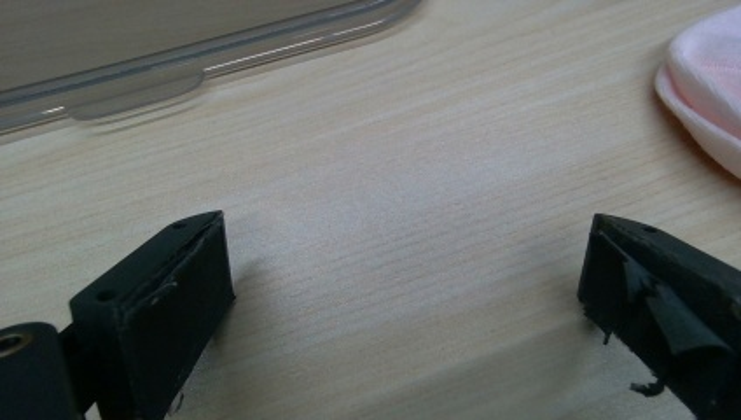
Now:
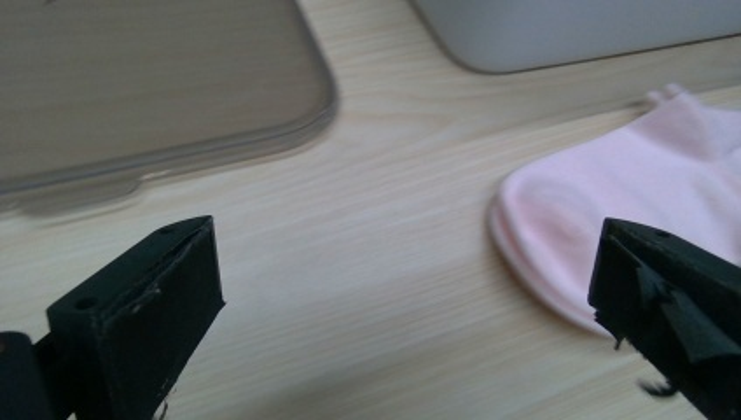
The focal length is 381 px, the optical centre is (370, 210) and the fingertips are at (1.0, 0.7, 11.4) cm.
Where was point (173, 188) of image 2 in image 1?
[243, 83]
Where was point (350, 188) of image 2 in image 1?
[461, 70]
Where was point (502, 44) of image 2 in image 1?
out of view
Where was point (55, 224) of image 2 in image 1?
[113, 131]
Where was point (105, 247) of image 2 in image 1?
[171, 153]
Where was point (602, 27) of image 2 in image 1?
out of view
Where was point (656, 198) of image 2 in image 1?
out of view
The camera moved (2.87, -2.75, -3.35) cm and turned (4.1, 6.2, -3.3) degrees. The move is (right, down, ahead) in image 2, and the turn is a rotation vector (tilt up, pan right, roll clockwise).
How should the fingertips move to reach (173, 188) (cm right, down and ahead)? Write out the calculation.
Same point in image 1: (243, 83)
Lens distortion: small
With the camera's turn undone = (243, 83) rotated by (-4.1, -6.2, 3.3) degrees = (206, 100)
Parallax in y = 100 - 188 = -88 px
Pixels from centre = 100 - 210 = -110 px
Depth = (focal length × move down - pixels from centre × move ahead) / parallax = (381 × (-2.75) - (-110) × (-3.35)) / (-88) = (-1047.75 - 368.5) / (-88) = -1416.25 / (-88) = 16.1 cm
Right of the camera = (x - centre x) × depth / focal length = (173 - 370) × 16.1 / 381 = -8.3 cm
Down from the camera = (y - centre y) × depth / focal length = (188 - 210) × 16.1 / 381 = -0.9 cm
From the fingertips = (right, down, depth) - fingertips = (-8.3, -0.9, 16.1) - (1.0, 0.7, 11.4) = (-9.3, -1.6, 4.7) cm
Between the fingers? no
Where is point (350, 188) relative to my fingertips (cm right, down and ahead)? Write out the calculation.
Same point in image 1: (461, 70)
Lens distortion: small
With the camera's turn undone = (461, 70) rotated by (-4.1, -6.2, 3.3) degrees = (424, 107)
Parallax in y = 107 - 188 = -81 px
Pixels from centre = 107 - 210 = -103 px
Depth = (focal length × move down - pixels from centre × move ahead) / parallax = (381 × (-2.75) - (-103) × (-3.35)) / (-81) = (-1047.75 - 345.05) / (-81) = -1392.8 / (-81) = 17.2 cm
Right of the camera = (x - centre x) × depth / focal length = (350 - 370) × 17.2 / 381 = -0.9 cm
Down from the camera = (y - centre y) × depth / focal length = (188 - 210) × 17.2 / 381 = -1.0 cm
From the fingertips = (right, down, depth) - fingertips = (-0.9, -1.0, 17.2) - (1.0, 0.7, 11.4) = (-1.9, -1.7, 5.8) cm
Between the fingers? no
